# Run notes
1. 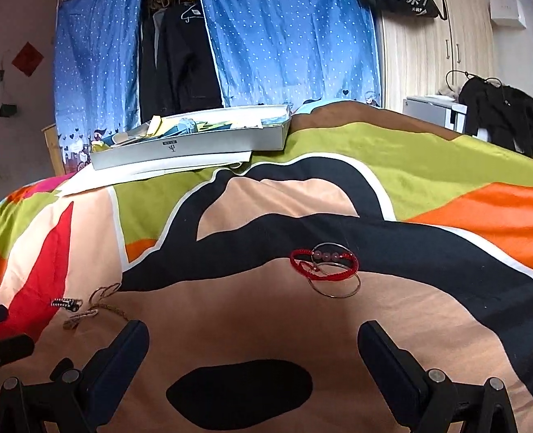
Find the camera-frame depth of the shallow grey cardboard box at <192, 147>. 13.5 in
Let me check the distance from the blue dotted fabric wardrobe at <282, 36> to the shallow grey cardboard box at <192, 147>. 32.1 in
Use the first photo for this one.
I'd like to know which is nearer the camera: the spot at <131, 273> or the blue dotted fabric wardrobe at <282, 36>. The spot at <131, 273>
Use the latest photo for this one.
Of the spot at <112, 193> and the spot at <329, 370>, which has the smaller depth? The spot at <329, 370>
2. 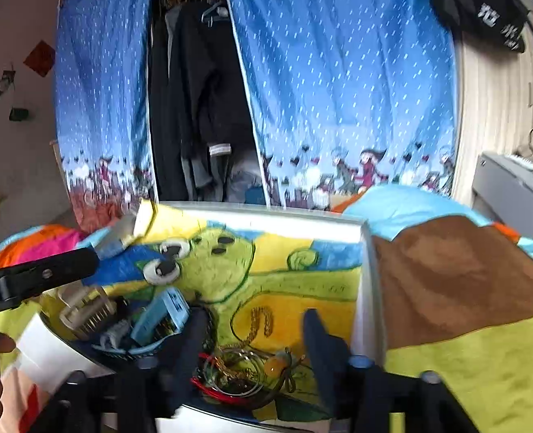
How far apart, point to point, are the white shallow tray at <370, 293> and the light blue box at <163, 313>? 7.6 in
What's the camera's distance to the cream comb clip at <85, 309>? 7.8 in
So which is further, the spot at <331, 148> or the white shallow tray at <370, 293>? The spot at <331, 148>
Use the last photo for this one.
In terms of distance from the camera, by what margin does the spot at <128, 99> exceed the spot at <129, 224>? 15.2 in
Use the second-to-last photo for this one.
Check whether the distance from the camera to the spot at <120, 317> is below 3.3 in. No
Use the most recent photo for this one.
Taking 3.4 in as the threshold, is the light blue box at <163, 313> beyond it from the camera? Yes
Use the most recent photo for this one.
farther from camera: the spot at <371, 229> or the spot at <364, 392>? The spot at <371, 229>
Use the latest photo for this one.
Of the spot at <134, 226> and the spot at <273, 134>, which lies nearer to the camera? The spot at <134, 226>
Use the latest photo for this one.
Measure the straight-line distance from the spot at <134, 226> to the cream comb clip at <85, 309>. 7.1 in
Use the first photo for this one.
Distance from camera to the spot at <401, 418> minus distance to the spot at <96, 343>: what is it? -4.2 in
